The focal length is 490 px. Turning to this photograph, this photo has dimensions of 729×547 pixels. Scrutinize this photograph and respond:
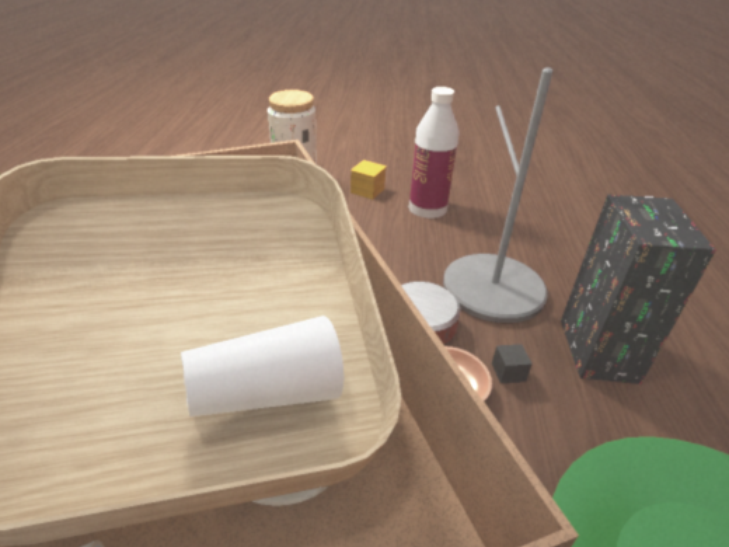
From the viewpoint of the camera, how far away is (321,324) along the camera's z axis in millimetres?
382

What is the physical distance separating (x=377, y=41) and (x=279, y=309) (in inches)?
60.62

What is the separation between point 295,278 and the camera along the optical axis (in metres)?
0.478

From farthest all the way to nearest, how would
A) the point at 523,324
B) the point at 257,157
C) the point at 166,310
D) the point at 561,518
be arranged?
the point at 523,324, the point at 257,157, the point at 166,310, the point at 561,518

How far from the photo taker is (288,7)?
86.83 inches

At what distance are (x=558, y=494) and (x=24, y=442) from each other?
413 mm

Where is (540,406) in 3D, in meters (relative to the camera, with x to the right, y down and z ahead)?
(0.177, 0.134, 0.512)

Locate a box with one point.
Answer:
(632,286)

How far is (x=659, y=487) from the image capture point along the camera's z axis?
440mm

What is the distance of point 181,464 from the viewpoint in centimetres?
35.9

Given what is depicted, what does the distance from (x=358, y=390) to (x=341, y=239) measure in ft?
0.507

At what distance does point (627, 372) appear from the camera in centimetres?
53.1

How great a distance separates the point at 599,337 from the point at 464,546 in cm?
24.1

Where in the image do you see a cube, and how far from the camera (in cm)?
(368, 180), 81.7 cm

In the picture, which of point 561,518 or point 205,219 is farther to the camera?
point 205,219

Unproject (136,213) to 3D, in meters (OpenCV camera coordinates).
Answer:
(-0.227, -0.059, 0.481)

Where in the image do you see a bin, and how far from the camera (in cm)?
(111, 333), 40.5 cm

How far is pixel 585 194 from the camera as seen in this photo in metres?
0.874

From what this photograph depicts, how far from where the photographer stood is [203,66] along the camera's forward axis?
1434mm

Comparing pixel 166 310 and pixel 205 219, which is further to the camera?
pixel 205 219
